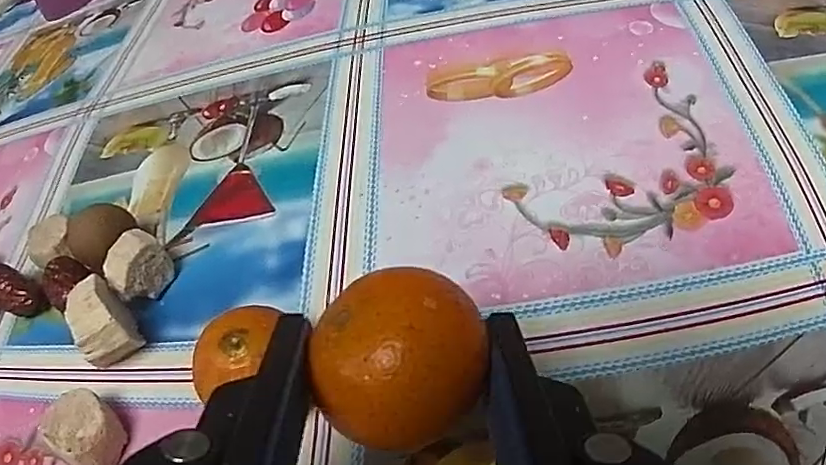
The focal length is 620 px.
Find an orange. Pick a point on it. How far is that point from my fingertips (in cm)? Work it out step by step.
Where the fingertips would meet: at (397, 348), depth ≈ 12.9 cm
Orange: at (399, 358), depth ≈ 9.8 cm
Ahead = object depth - fingertip depth = 9.8 - 12.9 = -3.1 cm
Right of the fingertips ≈ 0.0 cm
Down from the fingertips ≈ -0.7 cm
Total distance = sqrt(ahead^2 + right^2 + down^2) = sqrt((-3.1)^2 + 0.0^2 + (-0.7)^2) = 3.2 cm
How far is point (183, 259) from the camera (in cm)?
20.0
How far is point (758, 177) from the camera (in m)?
0.162
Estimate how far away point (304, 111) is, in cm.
23.6
